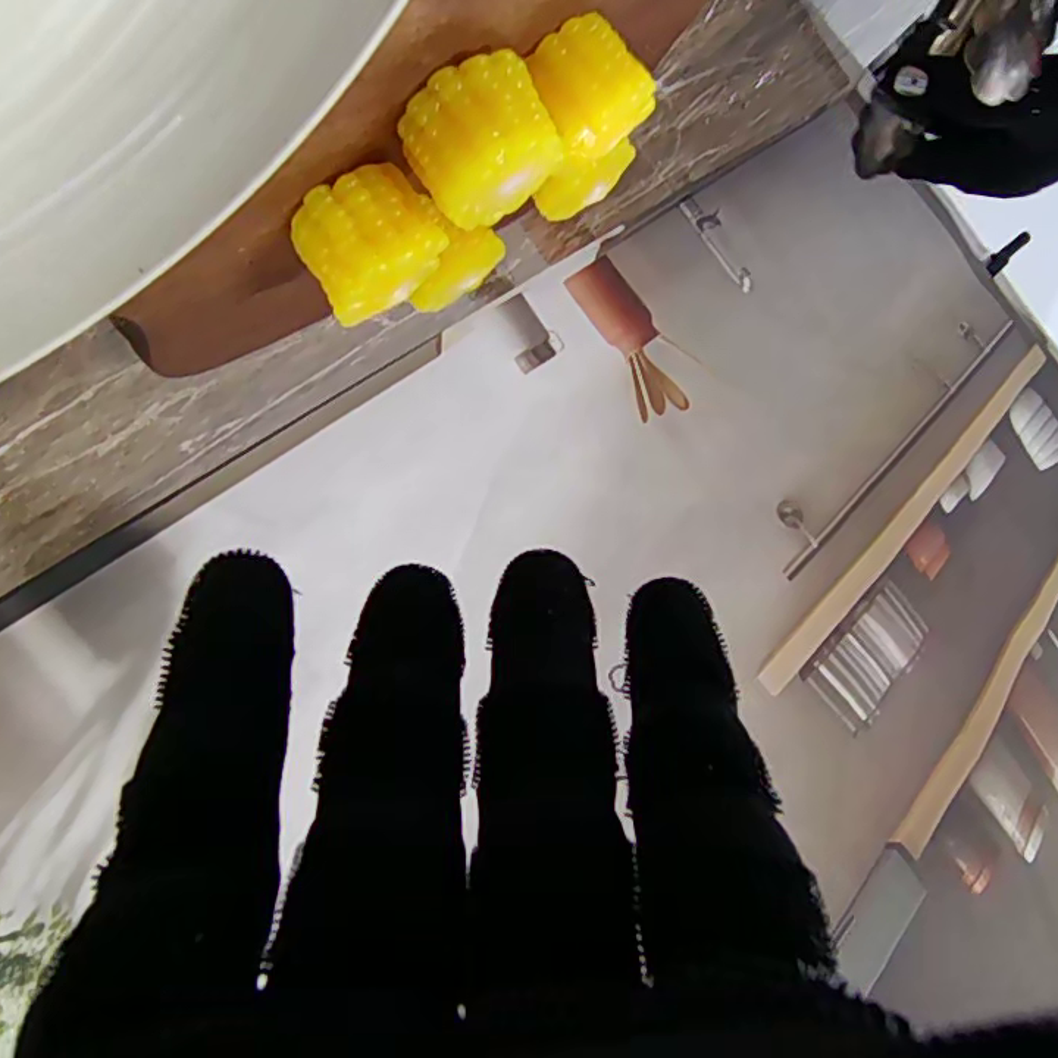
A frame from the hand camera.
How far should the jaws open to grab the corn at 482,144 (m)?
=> 0.04 meters
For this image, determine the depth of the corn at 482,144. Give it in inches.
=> 10 inches
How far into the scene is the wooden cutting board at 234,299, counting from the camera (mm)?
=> 286 millimeters
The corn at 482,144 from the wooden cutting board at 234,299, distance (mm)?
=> 107 millimeters
